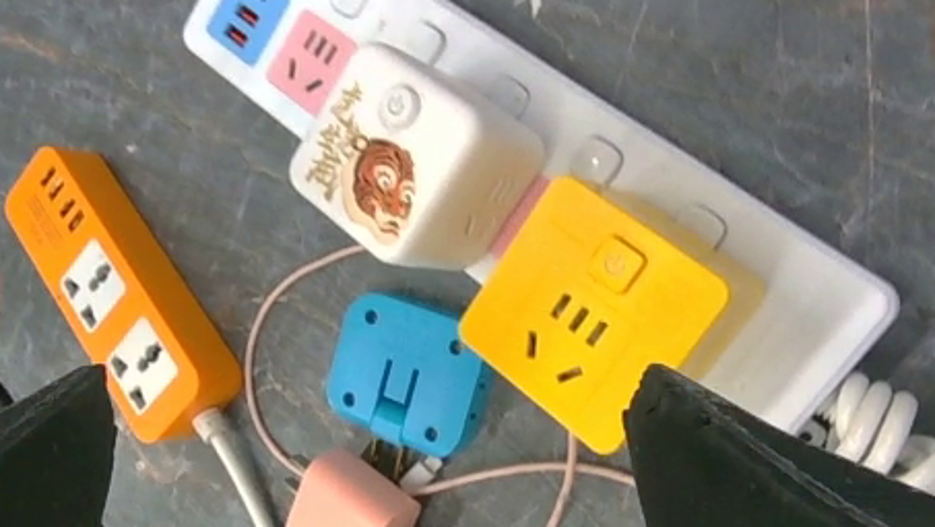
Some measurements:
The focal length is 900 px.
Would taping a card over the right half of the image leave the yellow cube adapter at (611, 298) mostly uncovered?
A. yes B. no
B
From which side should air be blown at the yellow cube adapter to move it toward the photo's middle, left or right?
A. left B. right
B
